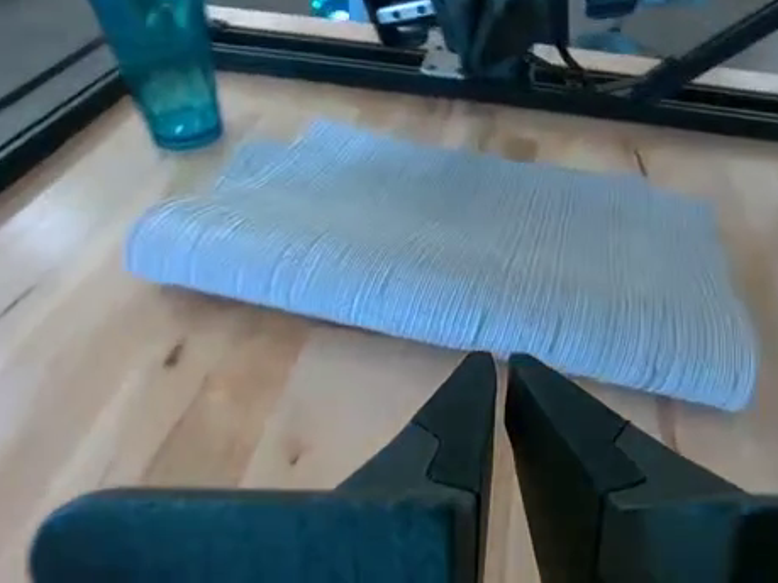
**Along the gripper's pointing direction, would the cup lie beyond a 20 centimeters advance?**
Yes.

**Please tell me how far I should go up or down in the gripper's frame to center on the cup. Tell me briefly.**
It's 11.3 centimeters up.

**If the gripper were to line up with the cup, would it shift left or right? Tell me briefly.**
Looks like left.

